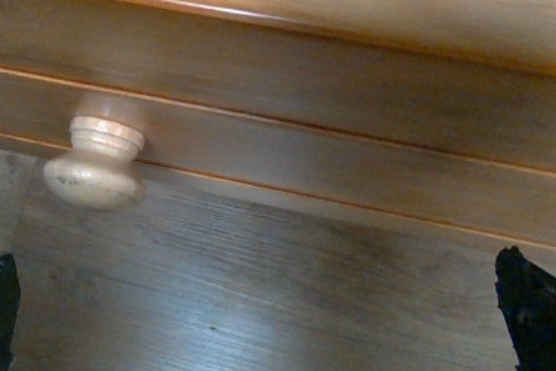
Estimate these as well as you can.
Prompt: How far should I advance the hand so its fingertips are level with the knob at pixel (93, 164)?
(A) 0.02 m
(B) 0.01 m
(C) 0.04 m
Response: C

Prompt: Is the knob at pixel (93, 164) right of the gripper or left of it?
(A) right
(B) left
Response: B

